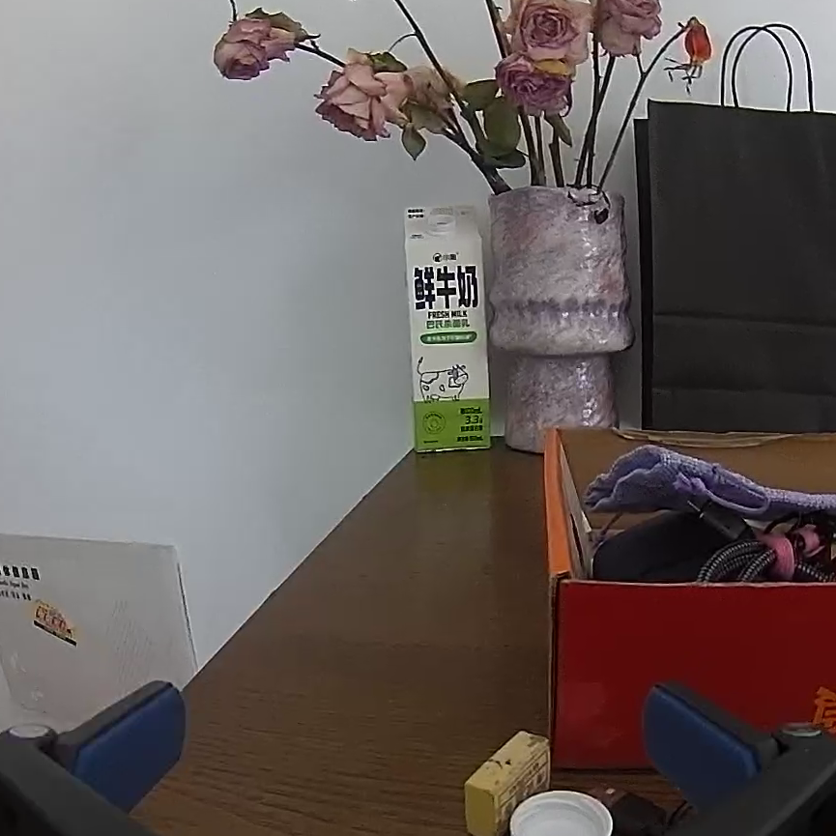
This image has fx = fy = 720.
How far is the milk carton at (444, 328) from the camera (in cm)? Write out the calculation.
Real size ≈ 6.8 cm
Endpoints: (411, 329), (486, 327)
Apparent size = √((486 - 411)² + (329 - 327)²) = 75 px
Distance = focal length × real size / apparent size = 720 × 6.8 / 75 = 65.3 cm
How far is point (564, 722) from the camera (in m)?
0.219
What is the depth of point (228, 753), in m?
0.250
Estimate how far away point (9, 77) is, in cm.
75.3
